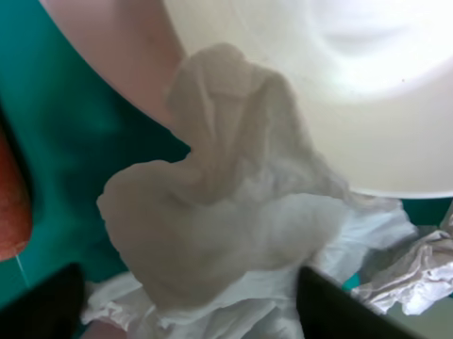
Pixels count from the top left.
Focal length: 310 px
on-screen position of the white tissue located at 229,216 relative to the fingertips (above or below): above
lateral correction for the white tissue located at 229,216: right
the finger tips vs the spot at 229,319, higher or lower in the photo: higher
